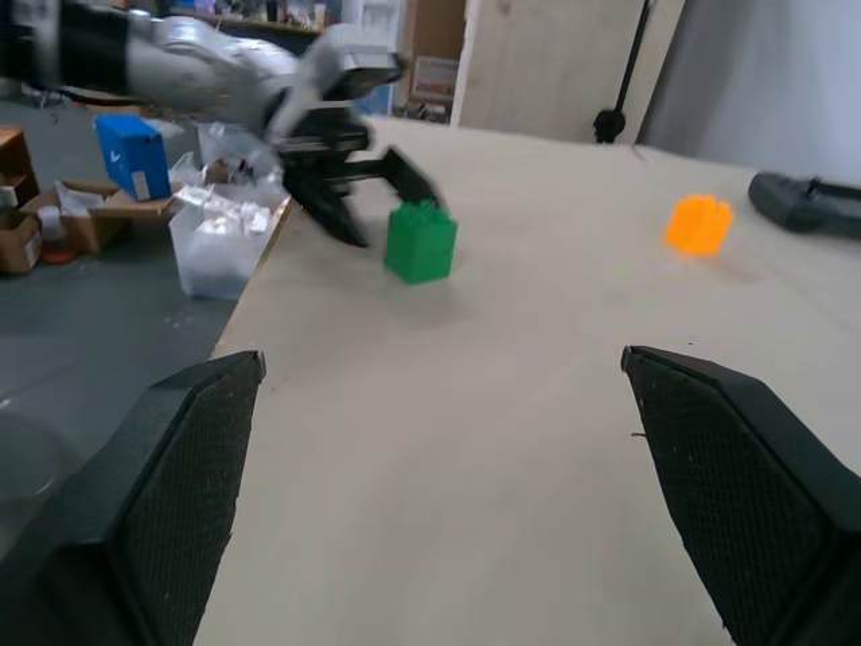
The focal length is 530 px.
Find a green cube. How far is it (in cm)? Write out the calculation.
Position in the image: (423, 232)
Opposite edges: (417, 282), (425, 202)
Size in pixels = sqrt((425 - 417)^2 + (282 - 202)^2) = 80 px
Real size ≈ 5.1 cm
Depth = focal length * real size / size in pixels = 530 * 5.1 / 80 = 33.8 cm
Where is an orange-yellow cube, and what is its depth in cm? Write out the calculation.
Position in the image: (701, 222)
Opposite edges: (687, 253), (712, 197)
Size in pixels = sqrt((712 - 687)^2 + (253 - 197)^2) = 61 px
Real size ≈ 5.0 cm
Depth = focal length * real size / size in pixels = 530 * 5.0 / 61 = 43.4 cm
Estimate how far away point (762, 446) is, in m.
0.07
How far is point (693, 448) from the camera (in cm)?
8.0
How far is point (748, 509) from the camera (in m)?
0.07
